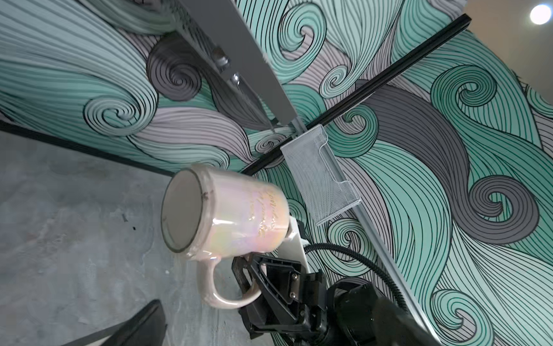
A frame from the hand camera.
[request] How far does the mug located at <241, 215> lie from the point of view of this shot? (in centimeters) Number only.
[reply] 19.3
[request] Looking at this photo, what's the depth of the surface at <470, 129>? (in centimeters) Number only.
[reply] 64.5
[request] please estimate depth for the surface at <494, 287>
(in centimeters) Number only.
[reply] 54.9
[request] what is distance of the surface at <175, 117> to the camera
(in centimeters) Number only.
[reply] 52.6
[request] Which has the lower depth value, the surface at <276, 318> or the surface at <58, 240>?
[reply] surface at <276, 318>
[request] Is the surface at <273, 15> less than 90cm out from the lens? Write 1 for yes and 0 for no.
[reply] 1
